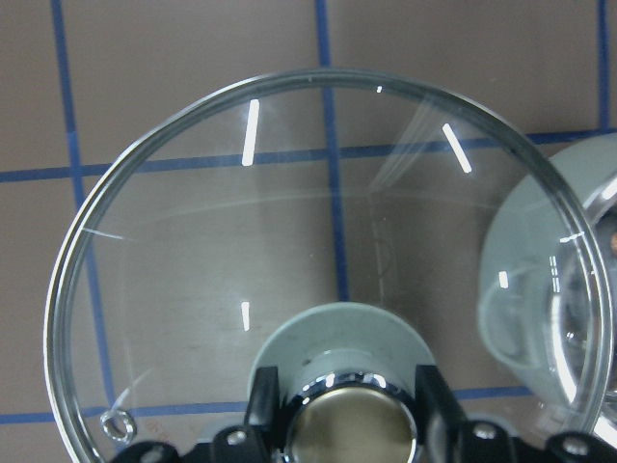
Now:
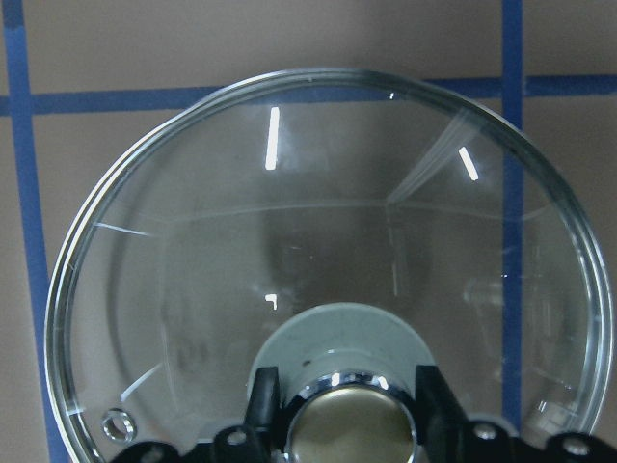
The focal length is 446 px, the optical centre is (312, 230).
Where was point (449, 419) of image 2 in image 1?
on the gripper
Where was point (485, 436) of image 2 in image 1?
on the gripper
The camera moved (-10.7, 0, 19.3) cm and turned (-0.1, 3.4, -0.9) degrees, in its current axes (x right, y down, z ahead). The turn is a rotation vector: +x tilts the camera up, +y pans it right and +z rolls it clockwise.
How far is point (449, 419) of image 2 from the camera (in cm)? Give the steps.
In image 1: it moves with the camera, so can't triangulate
Depth ≈ 12.0 cm
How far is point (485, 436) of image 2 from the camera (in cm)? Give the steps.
In image 1: it moves with the camera, so can't triangulate
Depth ≈ 10.8 cm
